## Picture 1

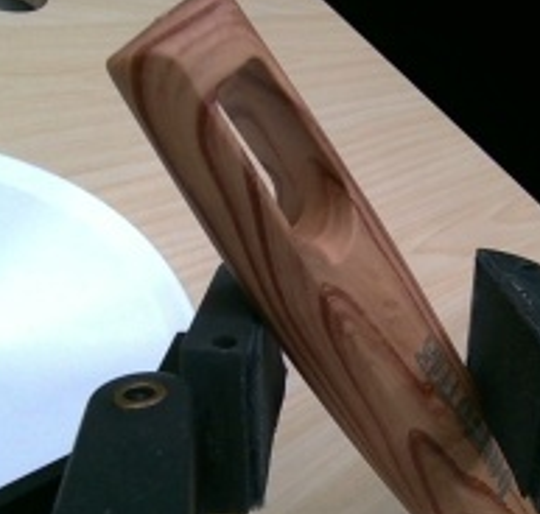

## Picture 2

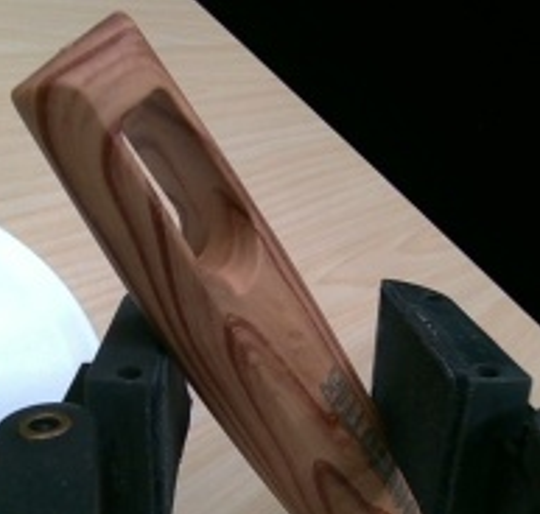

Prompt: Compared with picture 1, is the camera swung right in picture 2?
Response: Yes

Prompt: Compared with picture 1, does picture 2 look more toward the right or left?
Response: Right

